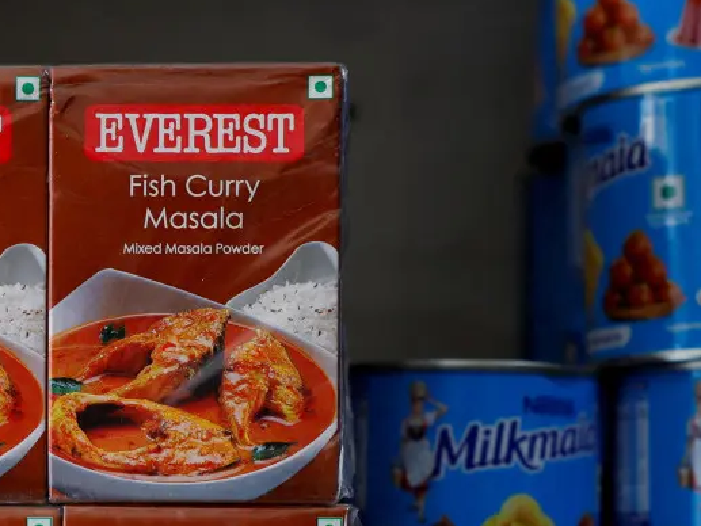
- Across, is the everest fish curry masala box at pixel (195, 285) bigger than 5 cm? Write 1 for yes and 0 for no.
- 1
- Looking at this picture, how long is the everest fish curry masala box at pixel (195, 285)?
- I make the everest fish curry masala box at pixel (195, 285) about 11.2 cm.
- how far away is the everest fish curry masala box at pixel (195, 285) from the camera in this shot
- That's 59.1 cm.
